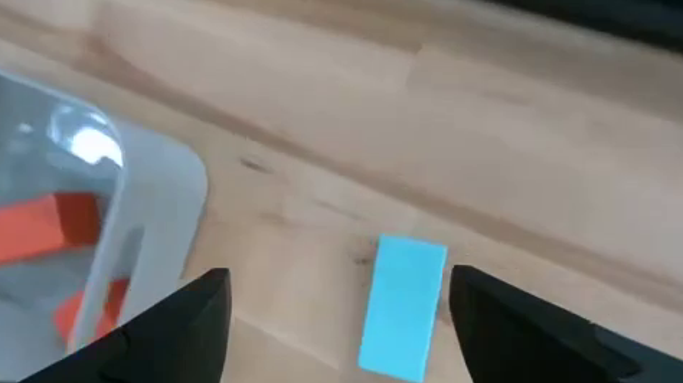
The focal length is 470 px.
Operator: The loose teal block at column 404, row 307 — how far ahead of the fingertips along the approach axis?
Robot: Approx. 0.082 meters.
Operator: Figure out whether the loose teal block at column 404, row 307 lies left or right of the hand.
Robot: Right, as far as I can tell.
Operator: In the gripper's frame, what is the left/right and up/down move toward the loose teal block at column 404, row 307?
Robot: It's 0.034 meters to the right and 0.059 meters down.
